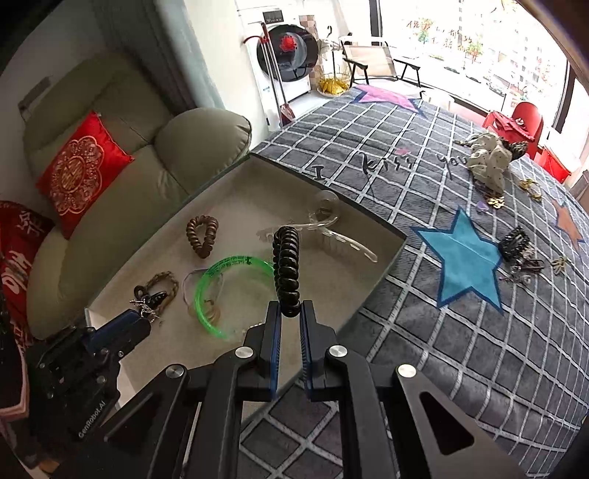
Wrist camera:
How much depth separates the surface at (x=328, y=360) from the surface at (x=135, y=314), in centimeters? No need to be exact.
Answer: 8
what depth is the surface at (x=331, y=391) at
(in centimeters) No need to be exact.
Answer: 7
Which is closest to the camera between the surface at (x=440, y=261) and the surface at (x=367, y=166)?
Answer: surface at (x=440, y=261)
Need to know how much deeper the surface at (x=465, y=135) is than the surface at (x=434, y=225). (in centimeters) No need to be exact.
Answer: 8
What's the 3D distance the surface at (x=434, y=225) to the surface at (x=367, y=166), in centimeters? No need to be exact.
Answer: 11
